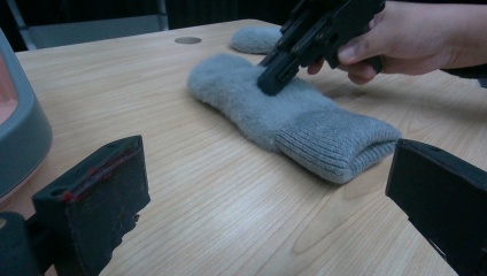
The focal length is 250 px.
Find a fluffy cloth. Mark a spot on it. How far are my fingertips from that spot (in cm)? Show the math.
Where the fingertips would meet: pixel (264, 154), depth: about 11.4 cm
Fluffy cloth: pixel (337, 140), depth: about 17.4 cm
Forward = object depth - fingertip depth = 17.4 - 11.4 = 6.0 cm
Right of the fingertips: about 5.6 cm
Down from the fingertips: about -0.6 cm
Distance = sqrt(forward^2 + right^2 + down^2) = sqrt(6.0^2 + 5.6^2 + (-0.6)^2) = 8.2 cm
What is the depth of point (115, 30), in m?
1.41
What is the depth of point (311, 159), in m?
0.18
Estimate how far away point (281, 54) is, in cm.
22.8
